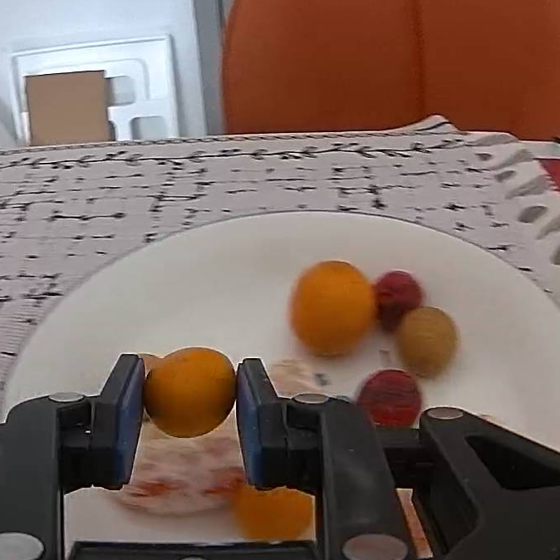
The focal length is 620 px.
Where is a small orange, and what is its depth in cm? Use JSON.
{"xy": [331, 312], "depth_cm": 23.5}
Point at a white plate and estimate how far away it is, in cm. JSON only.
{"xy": [211, 287], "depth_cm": 27.4}
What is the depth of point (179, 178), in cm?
41.3
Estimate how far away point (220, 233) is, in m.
0.284
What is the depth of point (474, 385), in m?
0.213
